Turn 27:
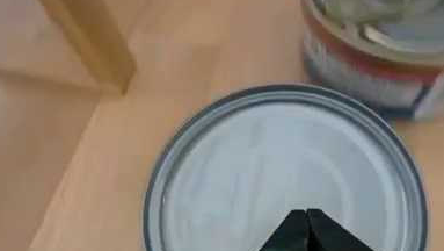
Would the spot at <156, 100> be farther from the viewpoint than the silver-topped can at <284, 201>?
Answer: yes
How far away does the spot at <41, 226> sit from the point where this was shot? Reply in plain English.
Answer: About 5.9 inches from the camera.
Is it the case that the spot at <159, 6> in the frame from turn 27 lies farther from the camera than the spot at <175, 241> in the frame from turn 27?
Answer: yes
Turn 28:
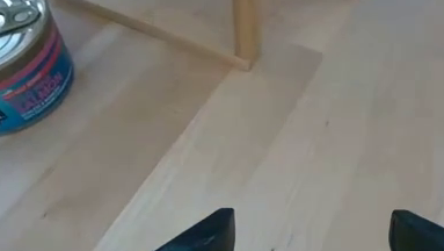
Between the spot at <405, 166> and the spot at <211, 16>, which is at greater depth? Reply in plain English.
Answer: The more distant is the spot at <211, 16>.
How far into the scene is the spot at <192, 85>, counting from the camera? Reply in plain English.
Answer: Around 9.0 inches.
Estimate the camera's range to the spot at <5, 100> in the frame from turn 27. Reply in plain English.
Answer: 7.2 inches or so.
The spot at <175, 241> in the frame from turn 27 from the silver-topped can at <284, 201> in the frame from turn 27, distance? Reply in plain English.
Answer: It comes to 1.5 inches.
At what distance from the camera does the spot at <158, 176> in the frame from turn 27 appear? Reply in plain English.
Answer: 5.1 inches from the camera.
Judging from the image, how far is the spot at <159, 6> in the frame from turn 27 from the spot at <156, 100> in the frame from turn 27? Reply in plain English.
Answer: About 2.2 inches.
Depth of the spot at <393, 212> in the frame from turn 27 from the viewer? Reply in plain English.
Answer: The camera is 4.5 inches from the spot at <393, 212> in the frame from turn 27.
